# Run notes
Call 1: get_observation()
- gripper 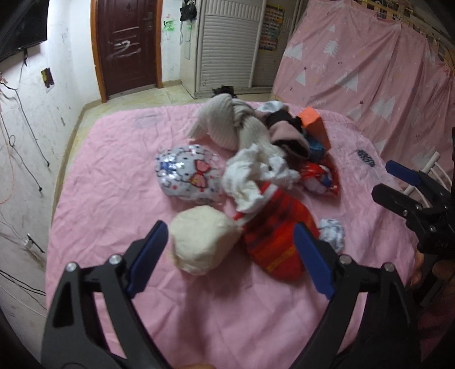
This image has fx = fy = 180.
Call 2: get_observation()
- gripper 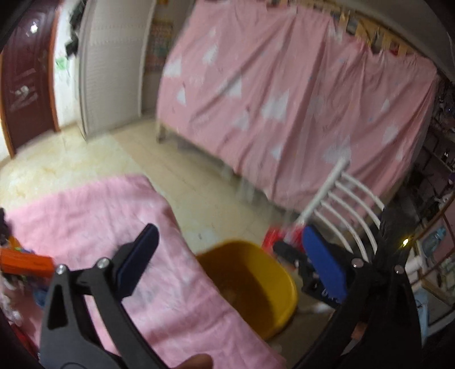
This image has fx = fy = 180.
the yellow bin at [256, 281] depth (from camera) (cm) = 41.1
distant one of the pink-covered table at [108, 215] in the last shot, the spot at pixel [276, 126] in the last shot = spot at pixel [276, 126] in the last shot
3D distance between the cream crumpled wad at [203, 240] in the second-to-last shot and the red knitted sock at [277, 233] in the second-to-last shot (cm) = 6.4
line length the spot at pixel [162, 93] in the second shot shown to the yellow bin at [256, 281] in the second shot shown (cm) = 160.5
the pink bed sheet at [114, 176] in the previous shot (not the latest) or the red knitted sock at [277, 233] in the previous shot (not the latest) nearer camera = red knitted sock
